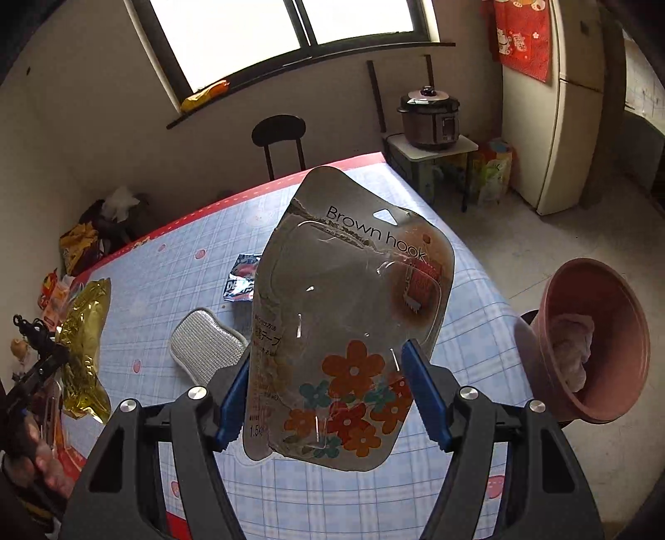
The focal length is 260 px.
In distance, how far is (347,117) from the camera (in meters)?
1.164

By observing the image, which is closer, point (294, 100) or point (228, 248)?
point (228, 248)

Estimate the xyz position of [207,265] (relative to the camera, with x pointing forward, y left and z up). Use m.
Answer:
(0.435, 0.228, 0.020)

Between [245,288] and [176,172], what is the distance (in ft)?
4.066

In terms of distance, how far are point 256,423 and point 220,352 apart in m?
0.221

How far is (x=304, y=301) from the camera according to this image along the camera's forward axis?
117 mm

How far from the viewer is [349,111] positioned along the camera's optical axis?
1139mm

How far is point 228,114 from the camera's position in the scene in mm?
1002

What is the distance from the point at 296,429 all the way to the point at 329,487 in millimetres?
151

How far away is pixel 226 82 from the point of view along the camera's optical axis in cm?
89.9

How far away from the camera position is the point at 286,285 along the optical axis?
0.375 ft

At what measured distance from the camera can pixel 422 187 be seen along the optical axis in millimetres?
1287

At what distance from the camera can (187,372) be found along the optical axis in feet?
0.928

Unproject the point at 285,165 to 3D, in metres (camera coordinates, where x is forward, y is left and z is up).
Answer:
(1.313, 0.253, 0.612)

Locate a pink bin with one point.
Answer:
[599,340]

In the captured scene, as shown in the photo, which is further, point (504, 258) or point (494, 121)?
point (494, 121)

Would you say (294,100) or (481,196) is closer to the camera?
(294,100)

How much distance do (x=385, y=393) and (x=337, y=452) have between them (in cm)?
4.3

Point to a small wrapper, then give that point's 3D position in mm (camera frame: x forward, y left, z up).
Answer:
[241,283], at (346, 126, -10)
